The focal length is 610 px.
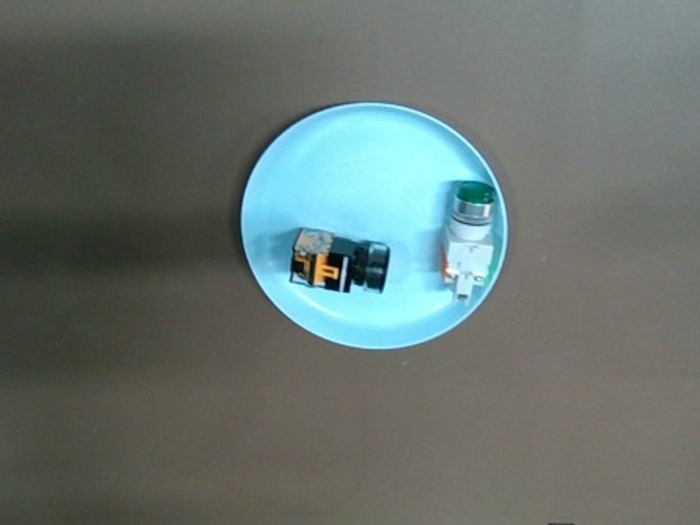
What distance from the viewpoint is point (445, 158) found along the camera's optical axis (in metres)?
0.41

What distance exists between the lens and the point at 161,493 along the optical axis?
581mm

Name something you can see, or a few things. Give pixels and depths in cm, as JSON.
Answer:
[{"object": "green cap", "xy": [476, 193], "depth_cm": 40.0}, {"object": "round light-blue plate", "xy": [359, 134], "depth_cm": 41.1}]

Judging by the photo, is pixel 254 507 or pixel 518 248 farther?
pixel 254 507

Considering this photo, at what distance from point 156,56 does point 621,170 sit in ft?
1.03

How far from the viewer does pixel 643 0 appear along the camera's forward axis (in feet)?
1.18

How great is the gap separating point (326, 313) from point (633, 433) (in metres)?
0.29

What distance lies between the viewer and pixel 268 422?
0.53 metres

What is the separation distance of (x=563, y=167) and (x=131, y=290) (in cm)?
33.5

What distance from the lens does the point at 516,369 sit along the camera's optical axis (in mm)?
484

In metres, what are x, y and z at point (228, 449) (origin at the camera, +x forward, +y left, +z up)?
(0.549, 0.110, -0.170)

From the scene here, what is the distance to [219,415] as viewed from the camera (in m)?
0.53

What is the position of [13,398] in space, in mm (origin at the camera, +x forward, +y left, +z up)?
(541, 290, -118)

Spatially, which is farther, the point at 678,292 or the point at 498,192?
the point at 678,292

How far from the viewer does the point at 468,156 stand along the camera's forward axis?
40.4 cm

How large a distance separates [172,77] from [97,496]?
0.41 meters

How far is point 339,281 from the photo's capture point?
1.383ft

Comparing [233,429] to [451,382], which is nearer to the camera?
[451,382]
